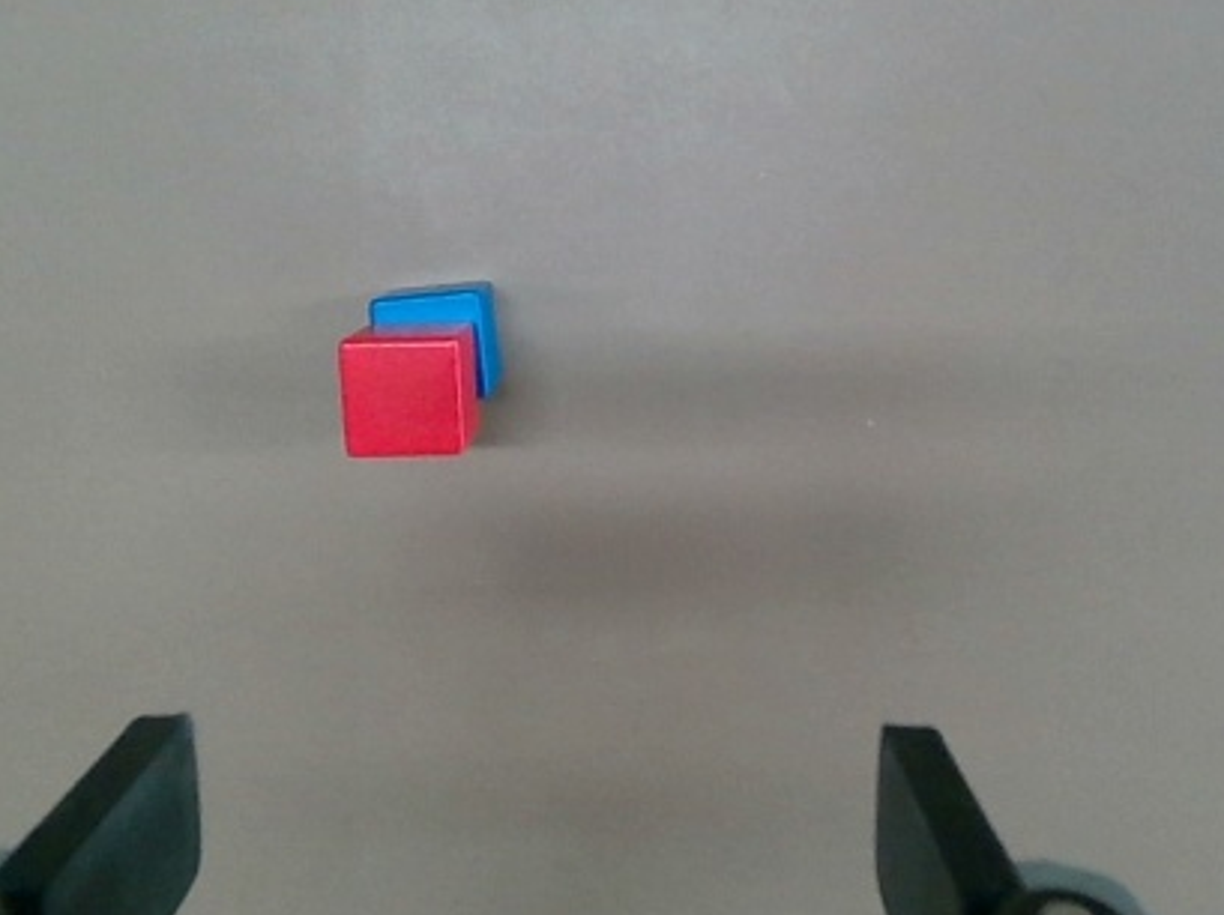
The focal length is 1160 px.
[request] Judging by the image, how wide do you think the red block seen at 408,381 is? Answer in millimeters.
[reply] 54 millimeters.
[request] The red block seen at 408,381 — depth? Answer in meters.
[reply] 0.469 meters.
